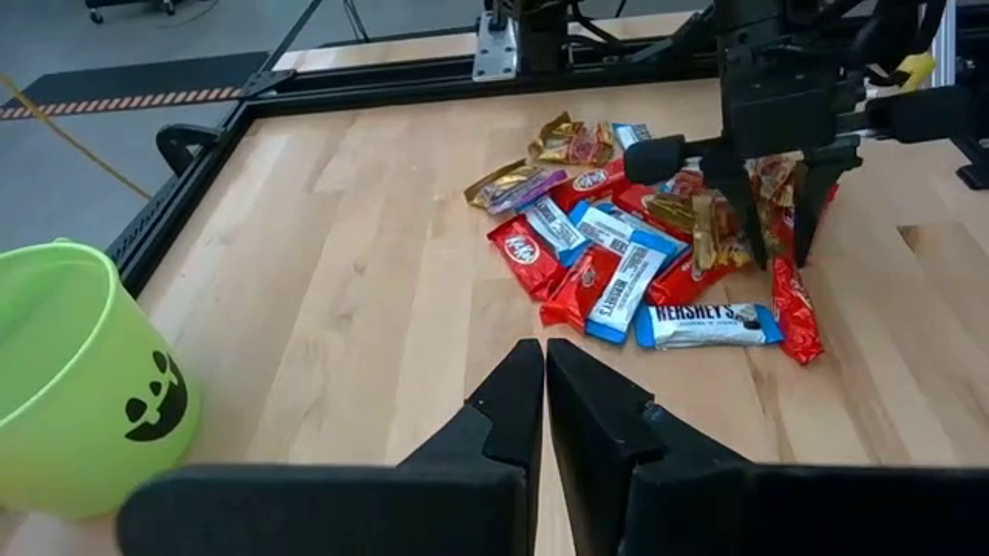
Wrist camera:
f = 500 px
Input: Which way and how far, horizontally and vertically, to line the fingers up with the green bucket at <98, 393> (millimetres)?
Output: Left: 222mm, then down: 89mm.
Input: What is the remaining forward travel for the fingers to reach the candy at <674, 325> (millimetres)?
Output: 208mm.
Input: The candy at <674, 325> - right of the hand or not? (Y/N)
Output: Y.
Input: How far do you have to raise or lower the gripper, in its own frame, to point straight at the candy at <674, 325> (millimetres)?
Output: Down: 85mm.
